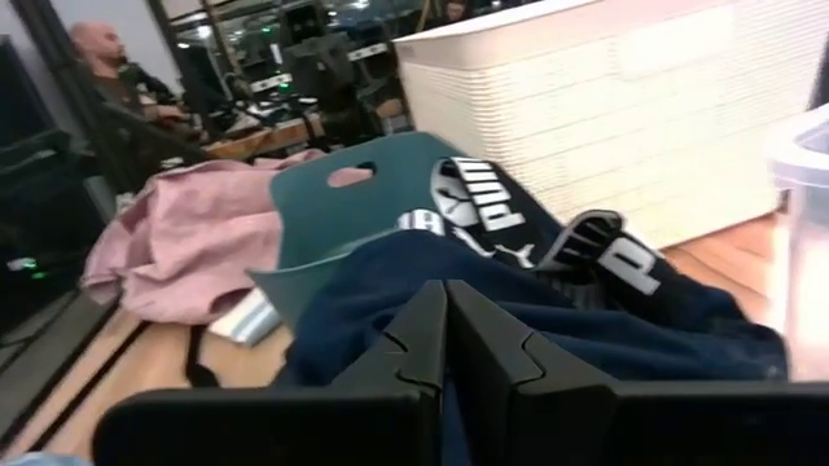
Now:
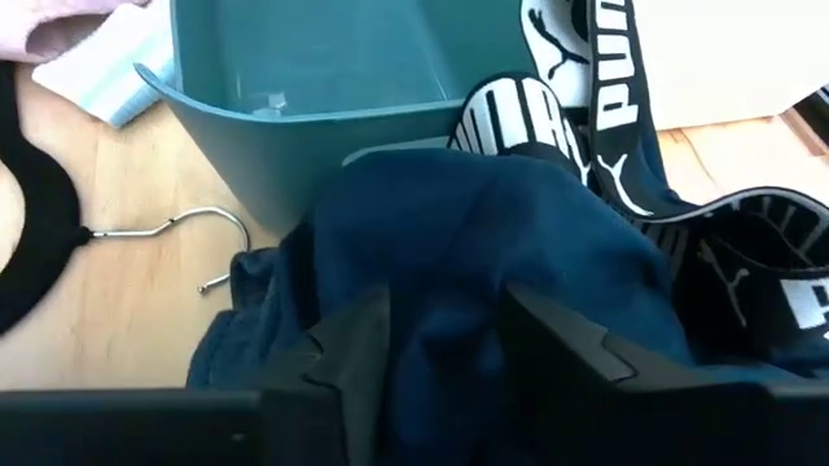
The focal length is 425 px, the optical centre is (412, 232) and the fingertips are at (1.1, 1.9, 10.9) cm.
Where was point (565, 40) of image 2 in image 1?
[460, 195]
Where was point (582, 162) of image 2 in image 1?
[482, 249]
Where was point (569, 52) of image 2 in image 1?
[462, 199]
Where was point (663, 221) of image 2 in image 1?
[544, 266]
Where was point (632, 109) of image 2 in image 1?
[517, 215]
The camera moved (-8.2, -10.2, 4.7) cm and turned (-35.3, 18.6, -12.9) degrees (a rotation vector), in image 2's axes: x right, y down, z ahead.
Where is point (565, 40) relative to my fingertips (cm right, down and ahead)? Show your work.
Same point in image 1: (460, 195)
Lens distortion: small
Corrected for the turn = (460, 195) rotated by (35.3, -18.6, 12.9) degrees = (357, -132)
Disparity in x = 357 - 565 = -208 px
Pixels from centre = 357 - 412 = -55 px
Depth = (focal length * move right - pixels from centre * move ahead) / disparity = (425 * (-8.2) - (-55) * 4.7) / (-208) = (-3485 - (-258.5)) / (-208) = -3226.5 / (-208) = 15.5 cm
Right of the camera ~ 5.7 cm
Down from the camera ~ -7.1 cm
Offset = (right, down, depth) - fingertips = (5.7, -7.1, 15.5) - (1.1, 1.9, 10.9) = (4.6, -9.0, 4.6) cm
Would closing now pinch that exact spot? no
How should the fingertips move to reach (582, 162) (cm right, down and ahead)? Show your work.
Same point in image 1: (482, 249)
Lens distortion: small
Corrected for the turn = (482, 249) rotated by (35.3, -18.6, 12.9) degrees = (367, -42)
Disparity in x = 367 - 582 = -215 px
Pixels from centre = 367 - 412 = -45 px
Depth = (focal length * move right - pixels from centre * move ahead) / disparity = (425 * (-8.2) - (-45) * 4.7) / (-215) = (-3485 - (-211.5)) / (-215) = -3273.5 / (-215) = 15.2 cm
Right of the camera = (x - centre x) * depth / focal length = (582 - 412) * 15.2 / 425 = 6.1 cm
Down from the camera = (y - centre y) * depth / focal length = (162 - 232) * 15.2 / 425 = -2.5 cm
Offset = (right, down, depth) - fingertips = (6.1, -2.5, 15.2) - (1.1, 1.9, 10.9) = (5.0, -4.4, 4.3) cm
Would closing now pinch that exact spot? no
